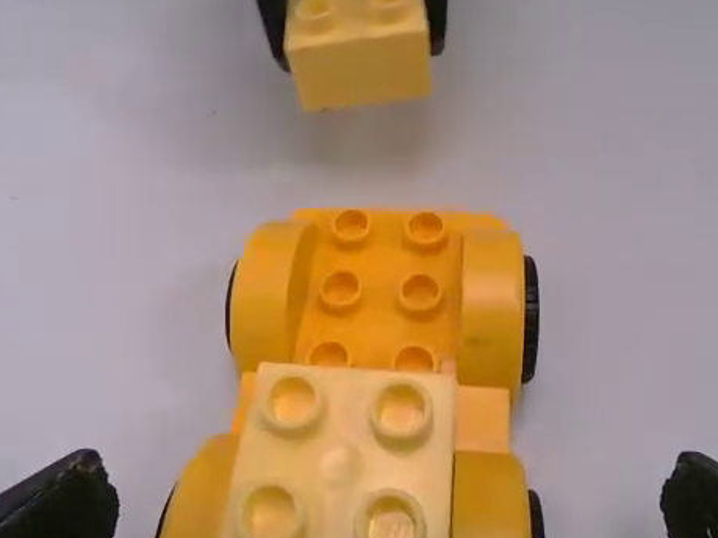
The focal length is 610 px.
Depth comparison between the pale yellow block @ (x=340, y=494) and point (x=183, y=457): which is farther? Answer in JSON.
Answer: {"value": "point (x=183, y=457)"}
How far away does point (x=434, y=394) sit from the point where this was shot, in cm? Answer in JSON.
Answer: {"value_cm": 9.5}
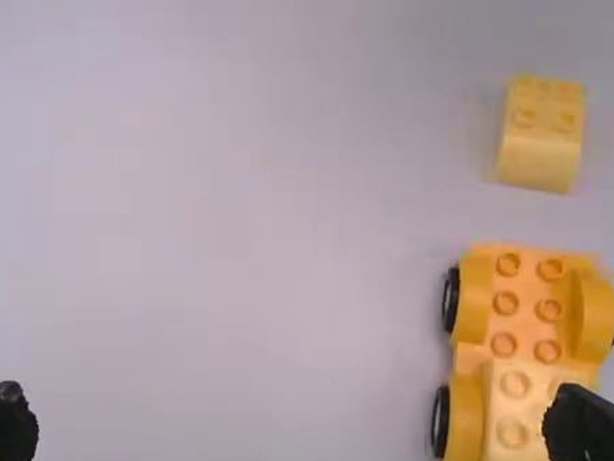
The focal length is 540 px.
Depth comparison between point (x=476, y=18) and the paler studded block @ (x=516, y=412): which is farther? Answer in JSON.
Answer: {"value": "point (x=476, y=18)"}
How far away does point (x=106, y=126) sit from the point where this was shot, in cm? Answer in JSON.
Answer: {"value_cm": 28.5}
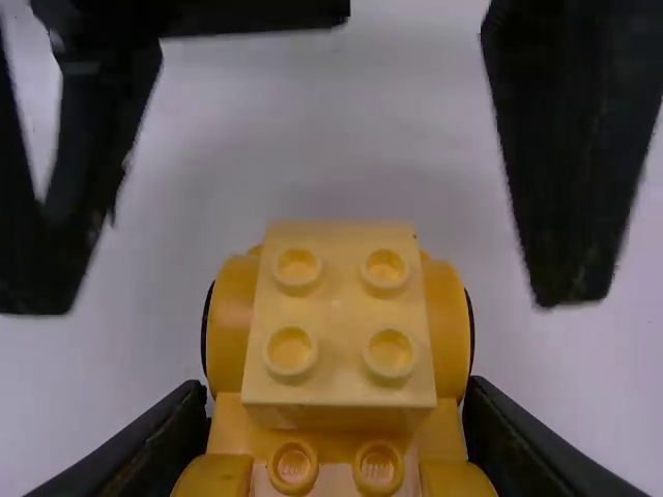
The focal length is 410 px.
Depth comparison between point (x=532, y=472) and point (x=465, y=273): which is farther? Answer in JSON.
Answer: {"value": "point (x=465, y=273)"}
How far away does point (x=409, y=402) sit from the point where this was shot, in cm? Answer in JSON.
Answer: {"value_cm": 7.0}
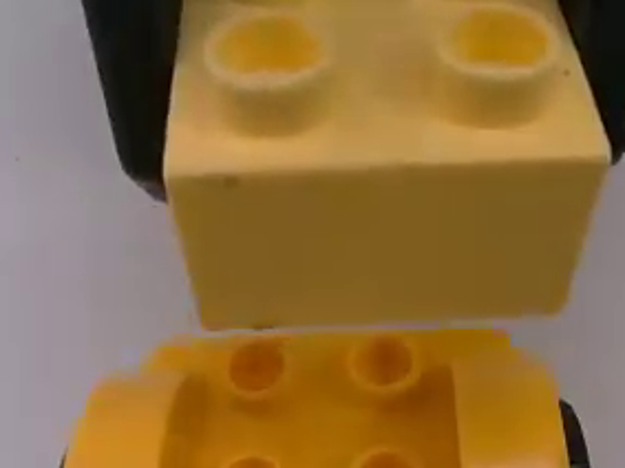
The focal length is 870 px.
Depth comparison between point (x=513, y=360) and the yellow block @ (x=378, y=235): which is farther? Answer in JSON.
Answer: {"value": "point (x=513, y=360)"}
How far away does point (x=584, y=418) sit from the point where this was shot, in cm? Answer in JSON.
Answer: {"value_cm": 12.6}
